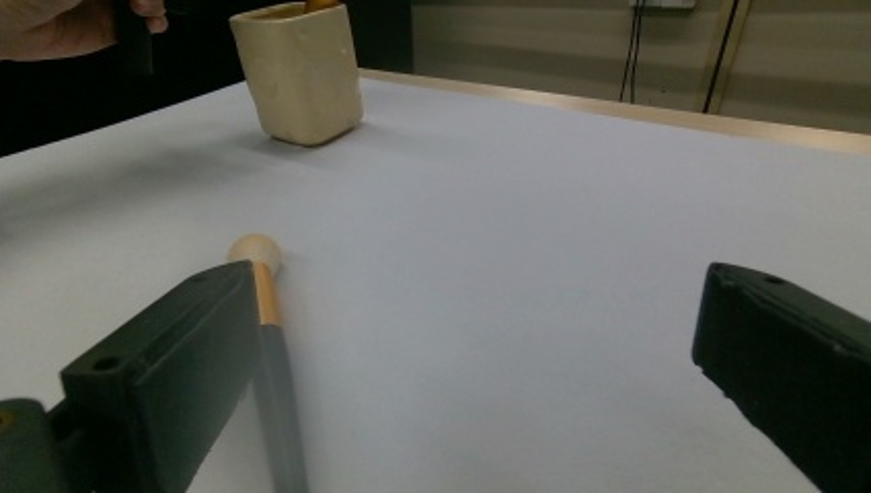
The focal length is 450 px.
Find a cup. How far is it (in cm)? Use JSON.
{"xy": [294, 46], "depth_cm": 35.6}
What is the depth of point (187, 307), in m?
0.07
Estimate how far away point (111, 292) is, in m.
0.26
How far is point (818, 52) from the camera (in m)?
1.13
